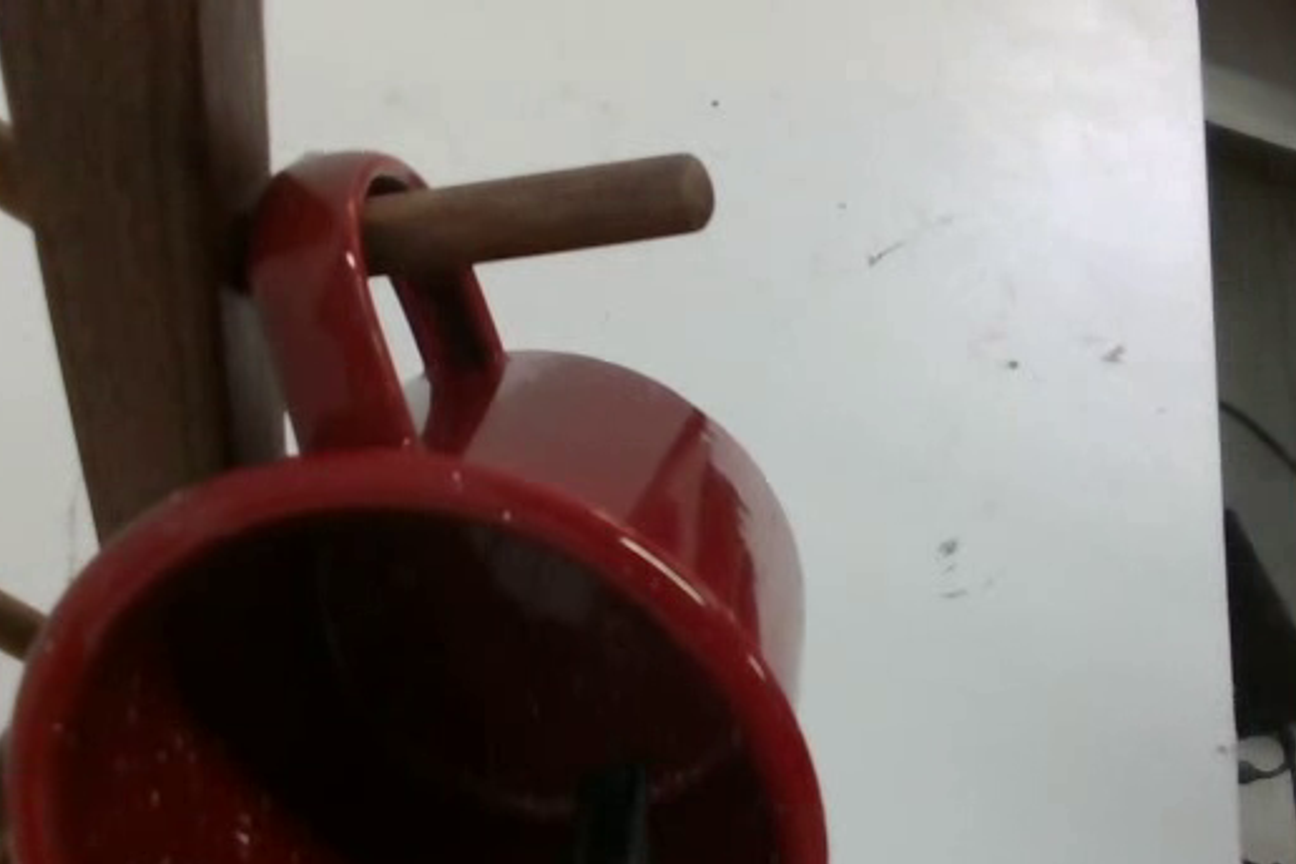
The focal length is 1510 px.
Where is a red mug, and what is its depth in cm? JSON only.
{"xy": [320, 702], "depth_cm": 25.0}
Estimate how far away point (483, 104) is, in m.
0.633
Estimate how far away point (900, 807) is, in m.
0.491
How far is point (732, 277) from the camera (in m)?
0.612
